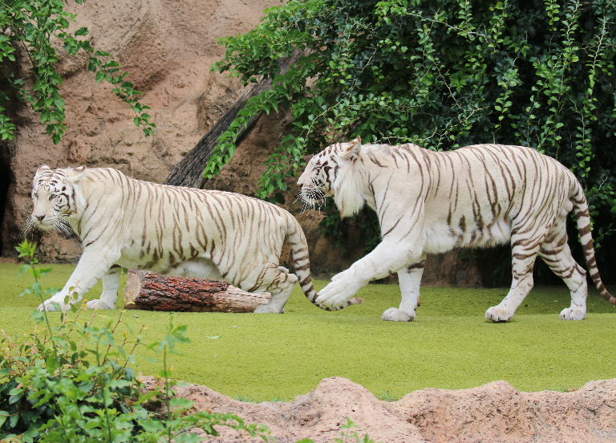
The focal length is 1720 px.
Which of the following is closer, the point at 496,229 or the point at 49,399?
the point at 49,399

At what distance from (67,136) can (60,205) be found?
353 inches

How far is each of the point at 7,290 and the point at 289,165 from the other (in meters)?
5.50

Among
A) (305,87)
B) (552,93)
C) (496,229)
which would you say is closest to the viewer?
(496,229)

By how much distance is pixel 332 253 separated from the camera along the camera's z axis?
66.3 ft

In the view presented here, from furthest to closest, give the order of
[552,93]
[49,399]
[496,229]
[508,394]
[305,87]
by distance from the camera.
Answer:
1. [305,87]
2. [552,93]
3. [496,229]
4. [508,394]
5. [49,399]

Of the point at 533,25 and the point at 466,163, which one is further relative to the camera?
the point at 533,25

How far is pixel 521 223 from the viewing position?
12945mm

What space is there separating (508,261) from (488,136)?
1943mm

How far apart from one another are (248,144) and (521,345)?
10.3 meters

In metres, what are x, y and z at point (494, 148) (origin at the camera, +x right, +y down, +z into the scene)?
(1.44, -0.56, 13.35)

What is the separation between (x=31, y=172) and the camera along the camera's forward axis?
2083cm

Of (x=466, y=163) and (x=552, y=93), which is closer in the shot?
(x=466, y=163)

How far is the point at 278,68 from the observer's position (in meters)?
19.3

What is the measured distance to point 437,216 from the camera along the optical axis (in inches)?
504

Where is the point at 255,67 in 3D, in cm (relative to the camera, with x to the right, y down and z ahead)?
(-59, -172, 1933)

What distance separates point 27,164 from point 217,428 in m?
14.4

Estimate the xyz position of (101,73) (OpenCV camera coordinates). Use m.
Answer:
(-2.13, -1.53, 17.81)

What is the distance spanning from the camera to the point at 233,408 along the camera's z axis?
278 inches

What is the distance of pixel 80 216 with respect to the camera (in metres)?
12.7

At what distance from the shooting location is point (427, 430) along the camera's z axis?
7.19m

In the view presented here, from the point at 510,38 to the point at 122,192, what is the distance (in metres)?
4.99

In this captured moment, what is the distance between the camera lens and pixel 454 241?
12906 millimetres
